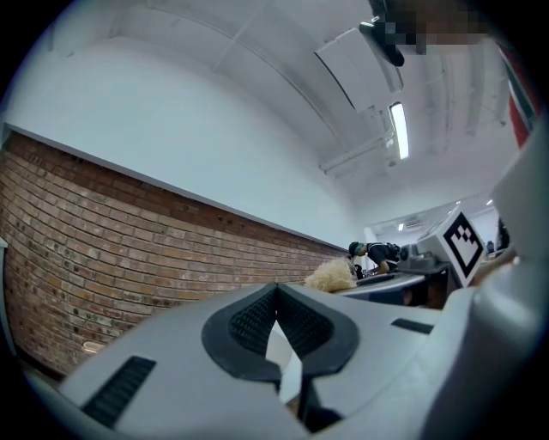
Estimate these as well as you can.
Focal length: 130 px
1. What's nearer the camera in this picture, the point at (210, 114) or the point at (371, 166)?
point at (210, 114)
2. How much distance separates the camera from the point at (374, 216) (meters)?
2.96
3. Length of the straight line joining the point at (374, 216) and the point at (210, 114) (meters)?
3.92
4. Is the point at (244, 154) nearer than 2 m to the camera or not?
Yes.
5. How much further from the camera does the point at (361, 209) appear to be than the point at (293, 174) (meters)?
1.67
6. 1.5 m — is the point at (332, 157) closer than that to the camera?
No.
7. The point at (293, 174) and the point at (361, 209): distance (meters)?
2.77
